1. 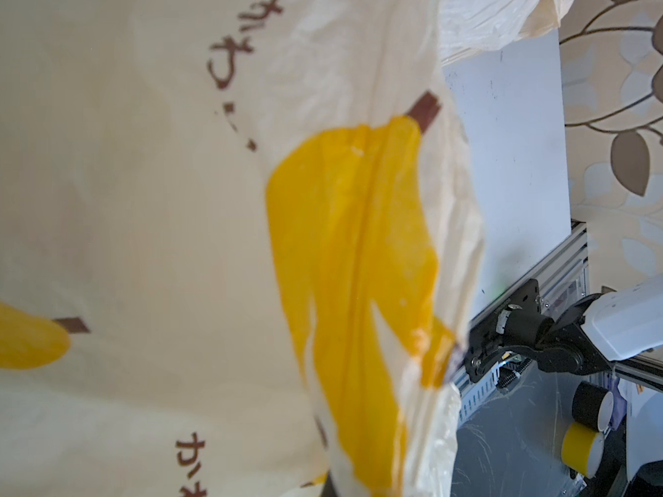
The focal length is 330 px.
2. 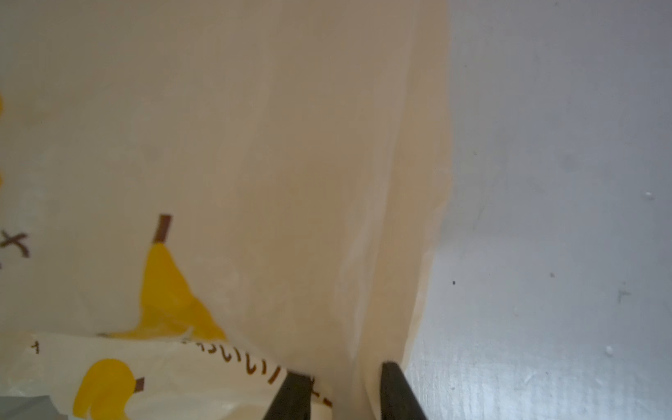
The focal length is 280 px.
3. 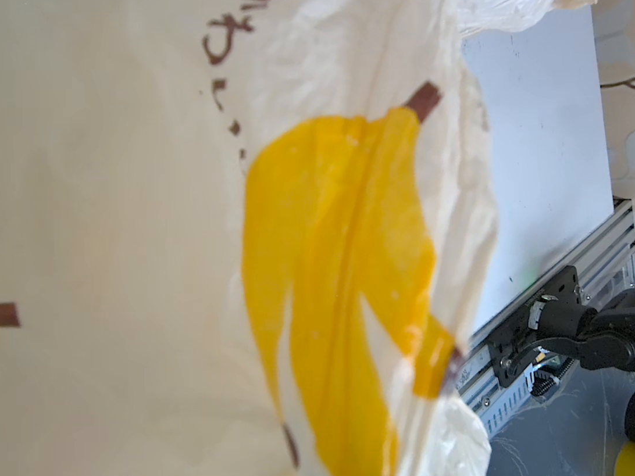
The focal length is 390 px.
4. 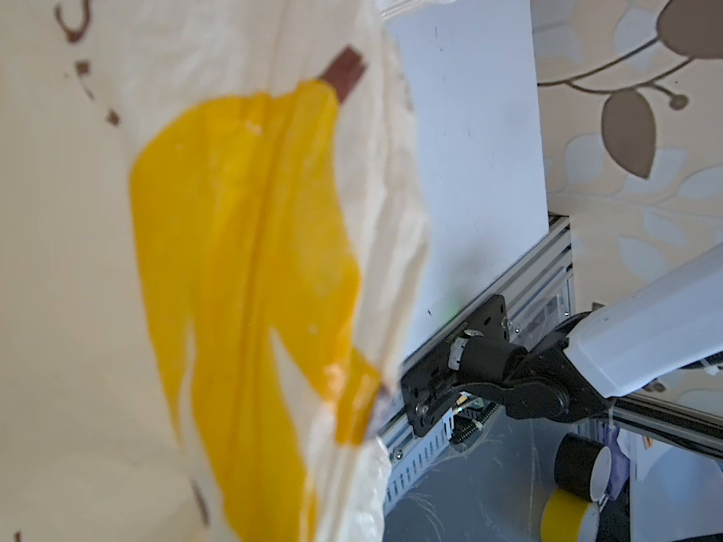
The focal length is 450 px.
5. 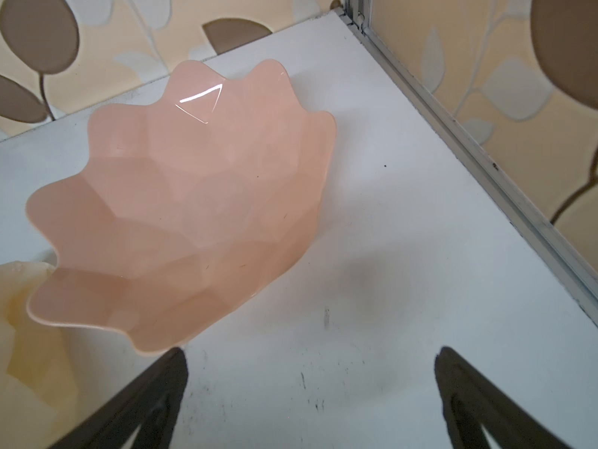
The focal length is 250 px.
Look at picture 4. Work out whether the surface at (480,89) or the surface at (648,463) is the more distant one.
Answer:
The surface at (648,463)
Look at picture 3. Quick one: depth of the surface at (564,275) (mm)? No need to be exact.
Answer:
512 millimeters
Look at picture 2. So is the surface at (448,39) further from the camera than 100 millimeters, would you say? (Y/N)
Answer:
Y
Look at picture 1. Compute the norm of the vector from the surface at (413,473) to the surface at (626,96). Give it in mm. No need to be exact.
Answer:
708 millimeters
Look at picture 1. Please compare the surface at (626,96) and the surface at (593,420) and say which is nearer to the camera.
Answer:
The surface at (626,96)
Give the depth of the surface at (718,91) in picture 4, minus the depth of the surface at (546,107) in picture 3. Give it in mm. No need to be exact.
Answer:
117 millimeters
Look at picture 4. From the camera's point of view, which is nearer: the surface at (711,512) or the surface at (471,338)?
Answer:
The surface at (471,338)
